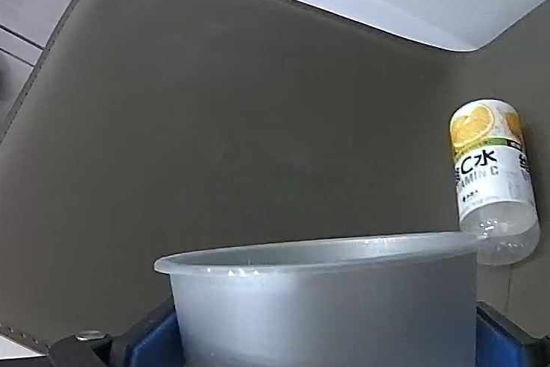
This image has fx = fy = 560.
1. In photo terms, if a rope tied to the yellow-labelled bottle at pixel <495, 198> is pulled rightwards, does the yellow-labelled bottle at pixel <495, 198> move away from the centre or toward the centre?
away from the centre
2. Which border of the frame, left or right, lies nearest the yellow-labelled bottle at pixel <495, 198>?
right
